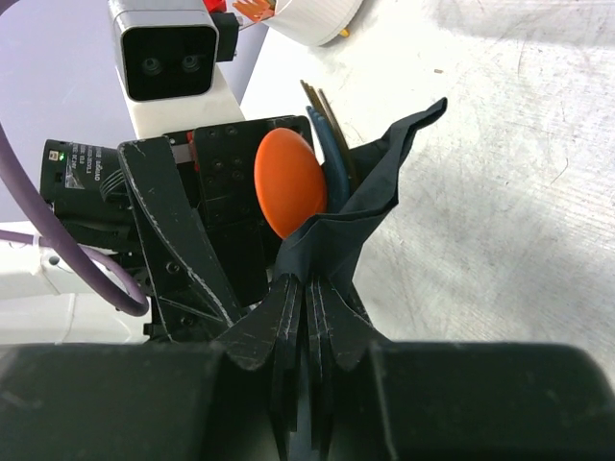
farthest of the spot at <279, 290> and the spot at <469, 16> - The spot at <469, 16>
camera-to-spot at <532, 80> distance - 296 mm
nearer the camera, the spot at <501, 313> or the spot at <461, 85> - The spot at <501, 313>
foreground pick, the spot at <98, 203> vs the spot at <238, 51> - The spot at <98, 203>
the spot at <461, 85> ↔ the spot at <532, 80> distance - 62 mm
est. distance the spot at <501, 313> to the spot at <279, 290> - 234 mm
